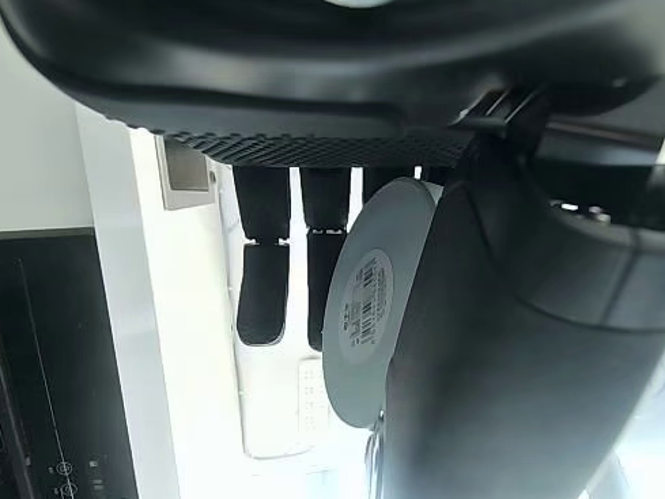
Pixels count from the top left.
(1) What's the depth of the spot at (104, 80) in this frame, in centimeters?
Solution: I'd say 5.5 centimeters.
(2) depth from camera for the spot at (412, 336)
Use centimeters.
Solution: 6.9 centimeters, roughly.
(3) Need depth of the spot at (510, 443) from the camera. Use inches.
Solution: Around 2.4 inches.
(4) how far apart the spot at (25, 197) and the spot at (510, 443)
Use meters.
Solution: Somewhere around 0.426 meters.
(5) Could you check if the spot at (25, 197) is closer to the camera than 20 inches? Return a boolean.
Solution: True
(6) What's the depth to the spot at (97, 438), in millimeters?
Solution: It's about 414 millimeters away.
